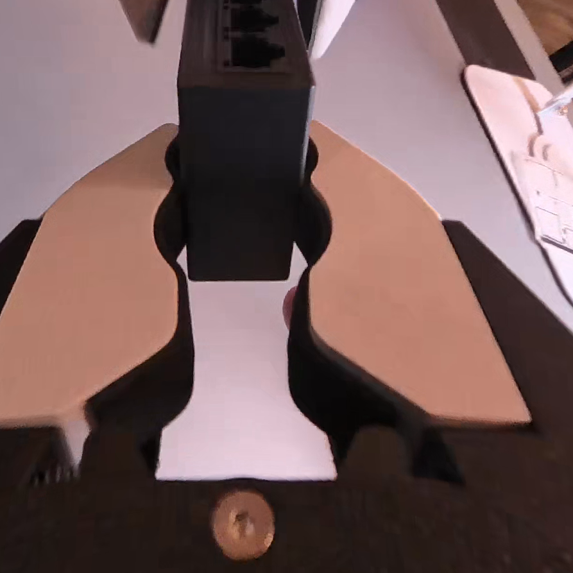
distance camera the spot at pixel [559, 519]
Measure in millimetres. 63 mm.
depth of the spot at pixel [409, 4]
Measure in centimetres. 42.5 cm.
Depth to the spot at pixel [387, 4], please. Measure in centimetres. 40.2 cm.
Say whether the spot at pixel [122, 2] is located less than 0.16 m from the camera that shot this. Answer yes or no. Yes.
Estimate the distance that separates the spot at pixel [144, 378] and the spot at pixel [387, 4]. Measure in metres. 0.427 m.
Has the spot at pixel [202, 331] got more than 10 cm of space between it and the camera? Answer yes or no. Yes.
